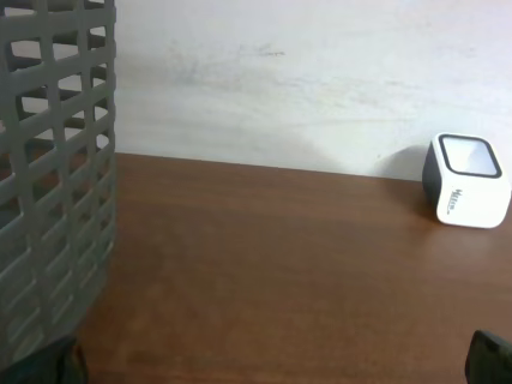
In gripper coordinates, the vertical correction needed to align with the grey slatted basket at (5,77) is 2.1 inches up.
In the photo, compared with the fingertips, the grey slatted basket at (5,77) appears higher.
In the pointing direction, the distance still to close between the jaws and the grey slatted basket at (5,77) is 4.1 inches.
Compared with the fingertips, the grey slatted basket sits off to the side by 4.6 inches to the left.
